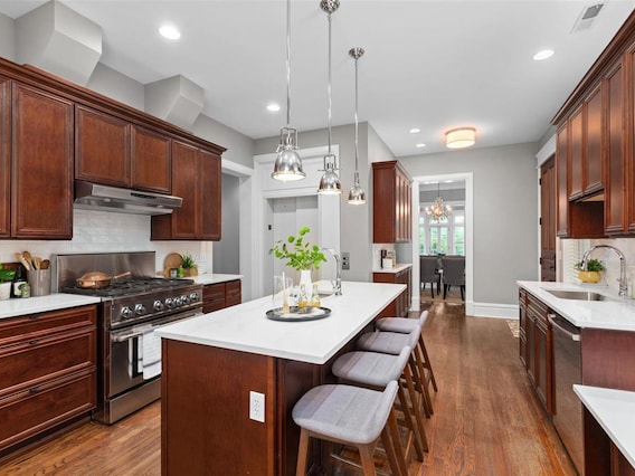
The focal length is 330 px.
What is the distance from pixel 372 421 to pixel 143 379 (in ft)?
7.06

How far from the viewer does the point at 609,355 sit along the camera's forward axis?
1.74 meters

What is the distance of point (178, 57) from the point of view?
2.99m

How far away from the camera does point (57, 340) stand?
86.2 inches

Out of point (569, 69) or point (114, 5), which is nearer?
point (114, 5)

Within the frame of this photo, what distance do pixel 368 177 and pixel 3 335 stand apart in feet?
13.4

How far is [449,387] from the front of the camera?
3.10 m

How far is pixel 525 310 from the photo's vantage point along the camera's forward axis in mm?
3142

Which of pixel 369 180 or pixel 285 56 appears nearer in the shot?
pixel 285 56

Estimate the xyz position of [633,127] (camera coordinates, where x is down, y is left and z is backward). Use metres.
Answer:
(-0.58, -1.68, -1.78)

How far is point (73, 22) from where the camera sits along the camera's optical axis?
2.39m

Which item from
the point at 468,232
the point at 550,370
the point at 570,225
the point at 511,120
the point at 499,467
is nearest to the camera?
the point at 499,467

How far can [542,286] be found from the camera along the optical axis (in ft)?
10.3

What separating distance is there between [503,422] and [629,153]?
1.98 m

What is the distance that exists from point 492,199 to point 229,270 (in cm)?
482

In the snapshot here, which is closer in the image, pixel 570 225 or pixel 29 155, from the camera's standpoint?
pixel 29 155

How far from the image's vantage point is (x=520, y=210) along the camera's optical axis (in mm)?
5721

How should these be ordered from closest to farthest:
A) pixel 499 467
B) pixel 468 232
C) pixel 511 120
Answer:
pixel 499 467
pixel 511 120
pixel 468 232

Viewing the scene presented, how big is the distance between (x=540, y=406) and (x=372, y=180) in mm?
3260

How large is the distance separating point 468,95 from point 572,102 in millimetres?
1379

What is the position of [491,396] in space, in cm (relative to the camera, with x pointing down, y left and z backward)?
(139, -152, -292)

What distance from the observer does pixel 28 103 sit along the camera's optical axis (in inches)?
88.5

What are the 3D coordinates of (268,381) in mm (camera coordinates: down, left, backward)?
(616, 209, -1419)
